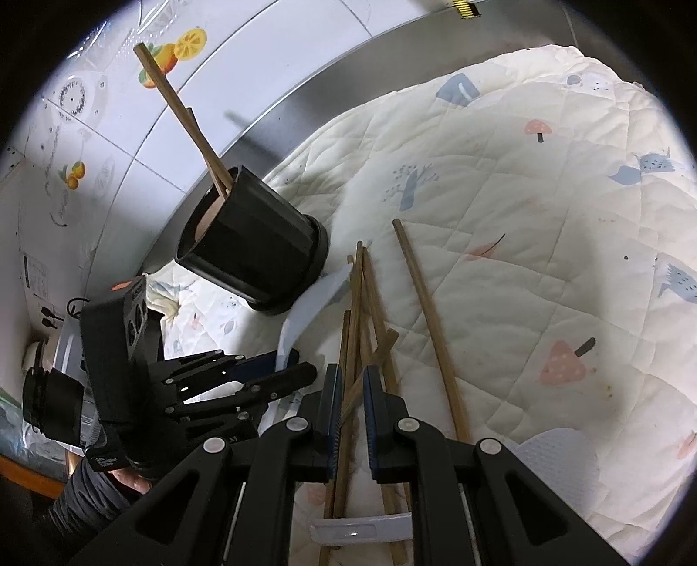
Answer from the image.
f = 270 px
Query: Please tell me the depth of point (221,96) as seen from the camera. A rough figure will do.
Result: About 221mm.
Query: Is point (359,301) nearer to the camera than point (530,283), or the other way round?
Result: Point (530,283), by the look of it.
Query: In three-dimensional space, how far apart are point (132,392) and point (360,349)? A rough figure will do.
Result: Roughly 150mm.
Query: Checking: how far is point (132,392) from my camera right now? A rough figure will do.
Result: It's about 100mm away.
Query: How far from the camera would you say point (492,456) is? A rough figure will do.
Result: Around 61mm.
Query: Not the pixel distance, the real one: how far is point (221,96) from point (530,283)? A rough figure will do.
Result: approx 362mm
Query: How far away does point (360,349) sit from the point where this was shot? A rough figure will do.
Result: Close to 186mm.
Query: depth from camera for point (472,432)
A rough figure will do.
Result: Its depth is about 122mm.
